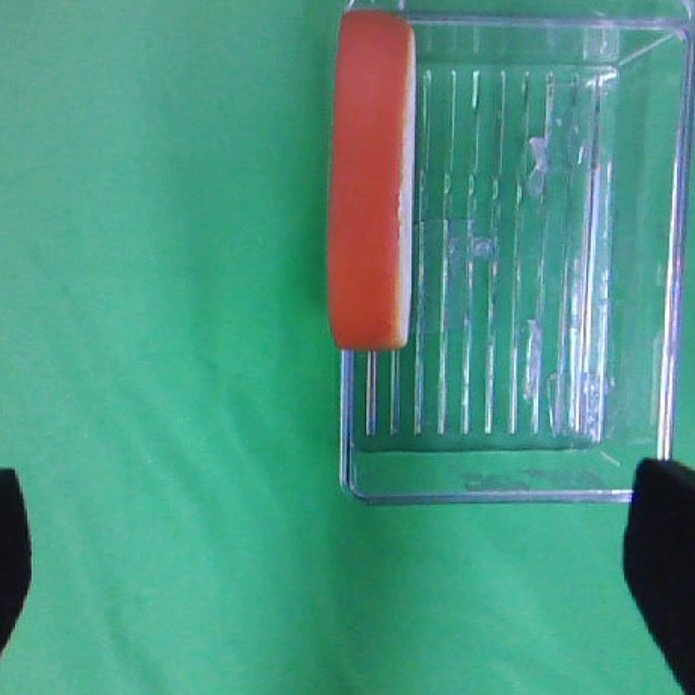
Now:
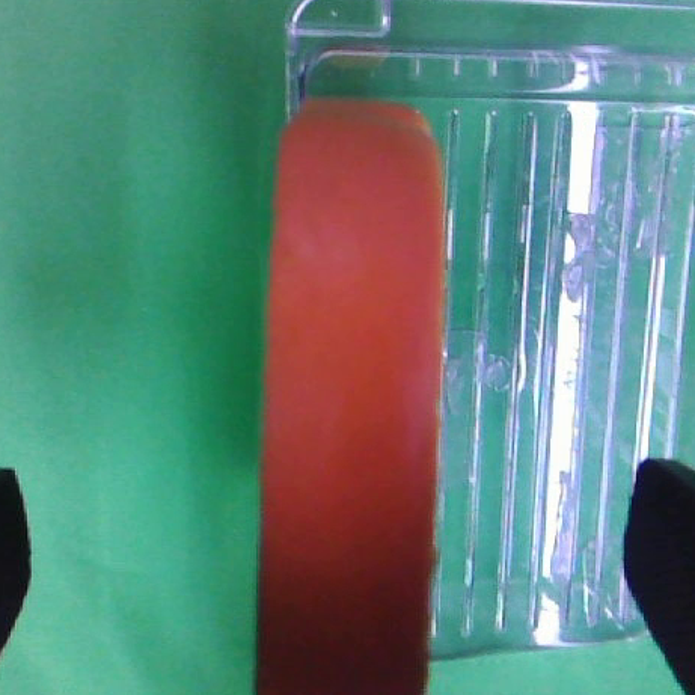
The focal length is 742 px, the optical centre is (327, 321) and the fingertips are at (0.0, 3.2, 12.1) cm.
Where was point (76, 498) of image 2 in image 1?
[208, 320]
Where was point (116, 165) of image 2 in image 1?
[241, 100]
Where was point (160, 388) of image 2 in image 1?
[263, 248]
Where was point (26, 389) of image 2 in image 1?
[180, 246]
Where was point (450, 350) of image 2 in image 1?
[450, 232]
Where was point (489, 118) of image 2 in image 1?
[476, 75]
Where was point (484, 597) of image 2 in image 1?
[477, 410]
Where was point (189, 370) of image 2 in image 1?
[281, 238]
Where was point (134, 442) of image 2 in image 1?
[246, 284]
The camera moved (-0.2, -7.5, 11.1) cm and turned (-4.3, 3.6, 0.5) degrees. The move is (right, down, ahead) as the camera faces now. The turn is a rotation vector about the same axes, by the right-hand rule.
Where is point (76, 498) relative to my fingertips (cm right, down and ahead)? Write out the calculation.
Match in image 1: (208, 320)
Lens distortion: small
Without the rotation = (208, 320) rotated by (4.3, -3.6, -0.5) degrees = (159, 265)
Shift in y = 265 - 498 = -233 px
Pixels from centre = 265 - 321 = -56 px
Depth = (focal length × move down - pixels from centre × move ahead) / shift = (742 × (-7.5) - (-56) × 11.1) / (-233) = (-5565 - (-621.6)) / (-233) = -4943.4 / (-233) = 21.2 cm
Right of the camera = (x - centre x) × depth / focal length = (76 - 327) × 21.2 / 742 = -7.2 cm
Down from the camera = (y - centre y) × depth / focal length = (498 - 321) × 21.2 / 742 = 5.1 cm
From the fingertips = (right, down, depth) - fingertips = (-7.2, 5.1, 21.2) - (0.0, 3.2, 12.1) = (-7.2, 1.9, 9.1) cm
Would closing now pinch that exact spot? no
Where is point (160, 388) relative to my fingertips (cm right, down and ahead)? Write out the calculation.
Match in image 1: (263, 248)
Lens distortion: small
Without the rotation = (263, 248) rotated by (4.3, -3.6, -0.5) degrees = (214, 191)
Shift in y = 191 - 388 = -197 px
Pixels from centre = 191 - 321 = -130 px
Depth = (focal length × move down - pixels from centre × move ahead) / shift = (742 × (-7.5) - (-130) × 11.1) / (-197) = (-5565 - (-1443)) / (-197) = -4122 / (-197) = 20.9 cm
Right of the camera = (x - centre x) × depth / focal length = (160 - 327) × 20.9 / 742 = -4.7 cm
Down from the camera = (y - centre y) × depth / focal length = (388 - 321) × 20.9 / 742 = 1.9 cm
From the fingertips = (right, down, depth) - fingertips = (-4.7, 1.9, 20.9) - (0.0, 3.2, 12.1) = (-4.7, -1.3, 8.8) cm
Would closing now pinch that exact spot? no
